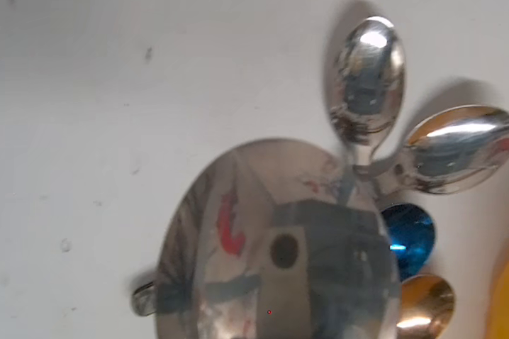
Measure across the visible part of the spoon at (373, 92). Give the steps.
True size: about 3.8 cm
Opposite edges: (328, 88), (403, 95)
Apparent size = sqrt((403 - 328)^2 + (95 - 88)^2) = 75 px
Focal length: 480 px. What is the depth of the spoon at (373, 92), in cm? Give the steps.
Distance from the camera = focal length * true size / apparent size = 480 * 3.8 / 75 = 24.3 cm
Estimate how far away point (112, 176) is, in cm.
22.5
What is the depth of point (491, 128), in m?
0.252
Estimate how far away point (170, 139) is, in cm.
23.2
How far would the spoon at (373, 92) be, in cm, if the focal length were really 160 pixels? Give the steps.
Distance from the camera = focal length * true size / apparent size = 160 * 3.8 / 75 = 8.1 cm
